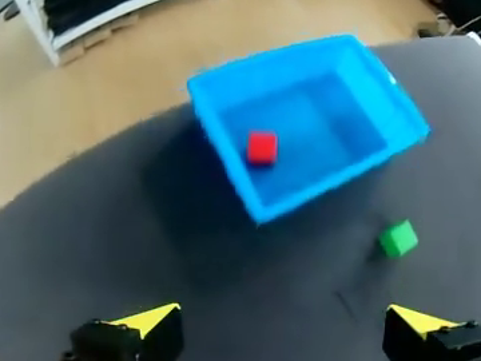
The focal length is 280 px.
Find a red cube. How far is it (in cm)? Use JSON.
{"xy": [262, 149], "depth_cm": 28.8}
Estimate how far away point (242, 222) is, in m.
0.304
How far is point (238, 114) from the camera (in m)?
0.326
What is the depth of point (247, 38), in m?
1.267
